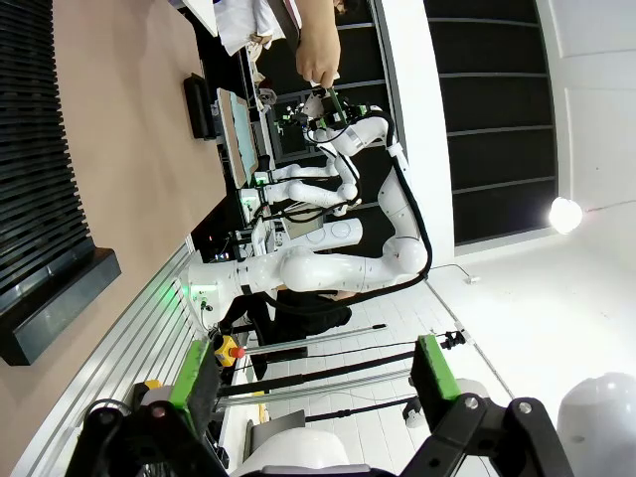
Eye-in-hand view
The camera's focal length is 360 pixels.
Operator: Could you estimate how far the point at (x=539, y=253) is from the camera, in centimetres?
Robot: 504.4
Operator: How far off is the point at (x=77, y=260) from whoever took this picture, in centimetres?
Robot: 29.4
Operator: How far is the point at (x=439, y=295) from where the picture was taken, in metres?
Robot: 4.698
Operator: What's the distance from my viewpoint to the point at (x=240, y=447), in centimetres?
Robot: 96.8
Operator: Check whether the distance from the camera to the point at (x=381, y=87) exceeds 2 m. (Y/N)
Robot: Y
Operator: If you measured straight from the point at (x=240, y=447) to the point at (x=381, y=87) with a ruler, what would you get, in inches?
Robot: 195.3
